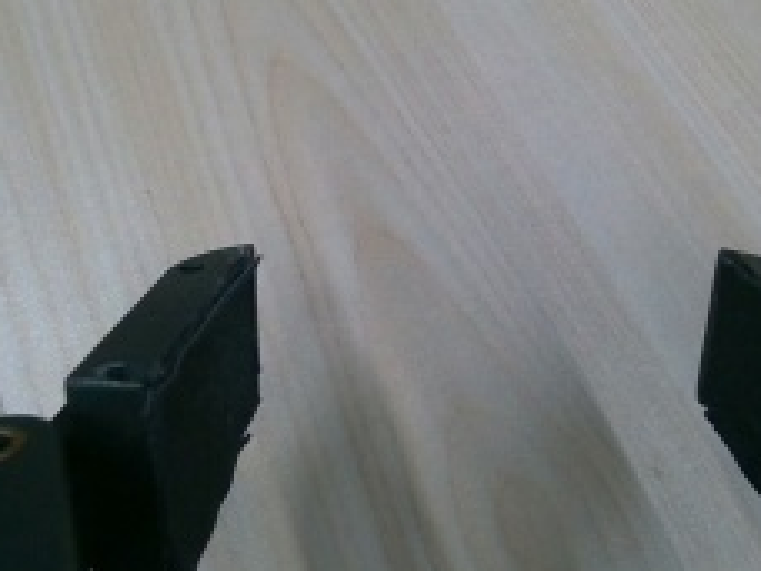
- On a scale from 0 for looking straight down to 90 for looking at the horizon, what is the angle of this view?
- approximately 21°
